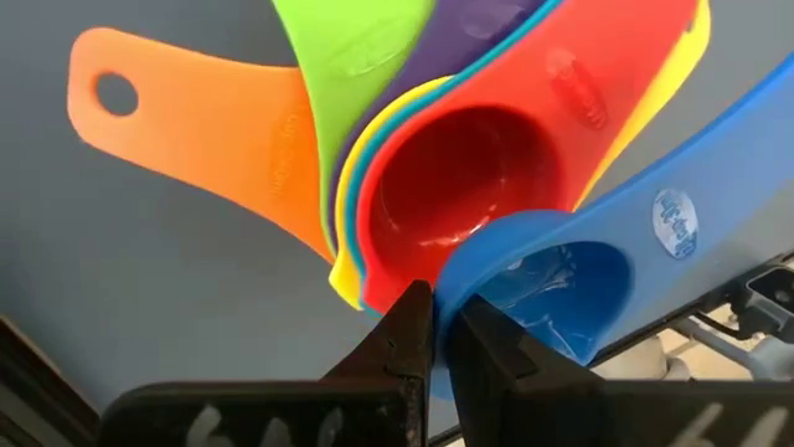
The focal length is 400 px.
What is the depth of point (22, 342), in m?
0.147
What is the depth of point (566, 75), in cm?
9.8
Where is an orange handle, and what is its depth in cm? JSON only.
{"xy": [216, 130], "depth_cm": 11.4}
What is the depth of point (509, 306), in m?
0.109
